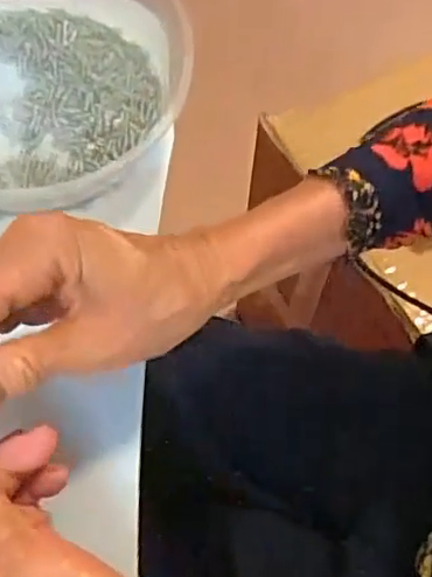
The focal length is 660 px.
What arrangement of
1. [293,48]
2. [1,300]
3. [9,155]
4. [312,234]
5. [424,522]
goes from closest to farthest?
1. [1,300]
2. [312,234]
3. [9,155]
4. [424,522]
5. [293,48]

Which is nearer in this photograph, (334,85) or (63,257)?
(63,257)

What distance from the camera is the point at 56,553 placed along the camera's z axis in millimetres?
220

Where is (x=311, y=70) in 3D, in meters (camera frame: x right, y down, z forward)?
(0.314, -0.726, 2.307)

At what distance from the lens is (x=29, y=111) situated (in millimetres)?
400

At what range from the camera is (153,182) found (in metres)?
0.39

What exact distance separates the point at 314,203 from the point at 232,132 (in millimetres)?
1804

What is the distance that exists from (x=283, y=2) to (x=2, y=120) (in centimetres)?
175.6

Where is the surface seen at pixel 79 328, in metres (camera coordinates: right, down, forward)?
(-0.053, 0.016, 0.254)

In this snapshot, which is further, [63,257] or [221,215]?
[221,215]

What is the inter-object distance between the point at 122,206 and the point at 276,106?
6.175 feet

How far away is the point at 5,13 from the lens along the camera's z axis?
1.409 feet

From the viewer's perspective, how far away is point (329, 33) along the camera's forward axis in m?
2.07

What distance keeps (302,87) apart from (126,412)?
6.918ft

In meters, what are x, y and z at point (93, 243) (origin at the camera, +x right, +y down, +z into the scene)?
(-0.048, -0.018, 0.259)

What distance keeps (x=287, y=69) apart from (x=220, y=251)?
2.03m

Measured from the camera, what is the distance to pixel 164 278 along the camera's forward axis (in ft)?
0.88

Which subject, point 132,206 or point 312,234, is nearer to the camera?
point 312,234

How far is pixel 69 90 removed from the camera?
1.318ft

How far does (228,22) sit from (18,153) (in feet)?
5.41

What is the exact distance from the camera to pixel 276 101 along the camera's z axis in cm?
216.7

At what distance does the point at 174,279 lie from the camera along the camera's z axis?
26.9 centimetres

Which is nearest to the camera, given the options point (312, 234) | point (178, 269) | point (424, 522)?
point (178, 269)
